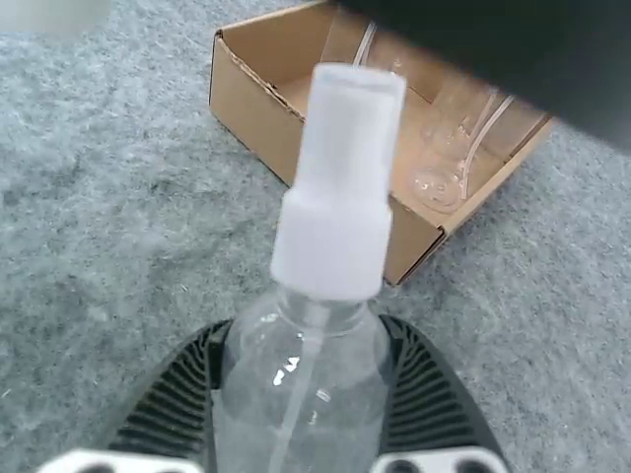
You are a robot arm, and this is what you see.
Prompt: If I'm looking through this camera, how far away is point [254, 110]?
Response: 23.7 centimetres from the camera.

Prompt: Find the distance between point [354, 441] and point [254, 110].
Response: Estimated: 18.0 centimetres.

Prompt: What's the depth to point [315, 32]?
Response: About 31.9 centimetres from the camera.

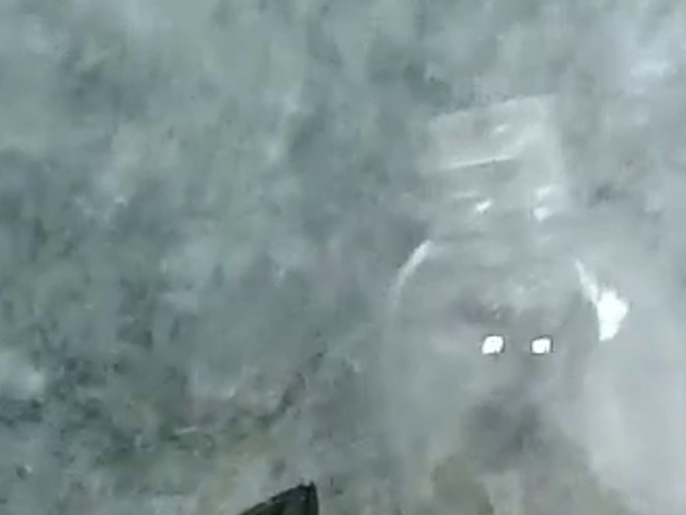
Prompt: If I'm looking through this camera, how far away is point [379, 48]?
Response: 13.6 centimetres from the camera.

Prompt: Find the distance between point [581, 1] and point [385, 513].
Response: Estimated: 8.4 centimetres.

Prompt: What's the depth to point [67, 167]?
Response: About 12.9 centimetres from the camera.

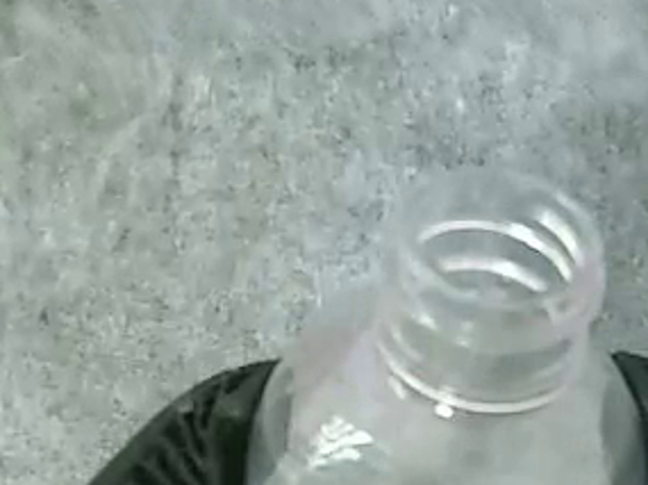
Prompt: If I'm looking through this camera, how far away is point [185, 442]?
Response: 11.7 centimetres from the camera.

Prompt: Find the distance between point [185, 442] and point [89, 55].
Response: Estimated: 10.0 centimetres.

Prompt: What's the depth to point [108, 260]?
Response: About 19.0 centimetres from the camera.

